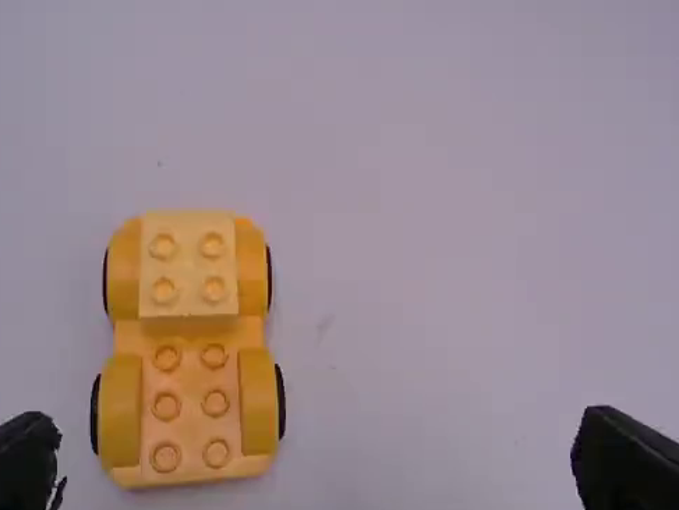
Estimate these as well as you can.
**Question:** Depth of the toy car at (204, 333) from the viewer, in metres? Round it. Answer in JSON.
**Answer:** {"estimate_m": 0.19}

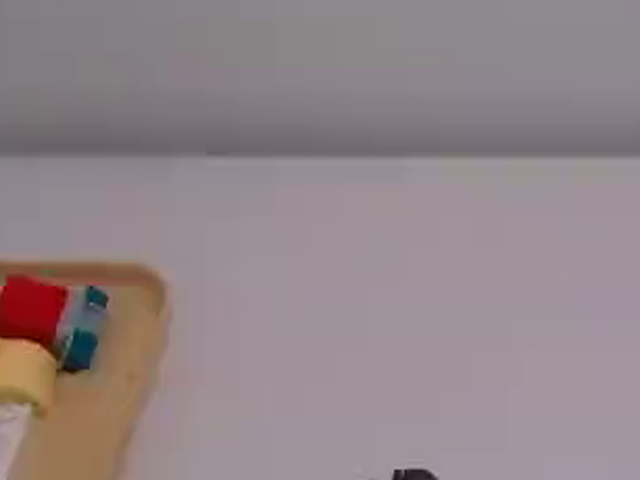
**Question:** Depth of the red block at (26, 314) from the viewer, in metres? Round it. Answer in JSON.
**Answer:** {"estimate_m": 0.39}

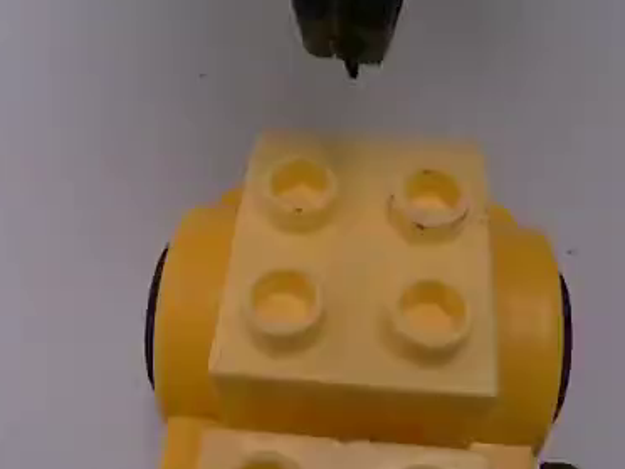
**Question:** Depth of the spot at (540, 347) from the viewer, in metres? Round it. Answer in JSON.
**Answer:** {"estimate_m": 0.09}

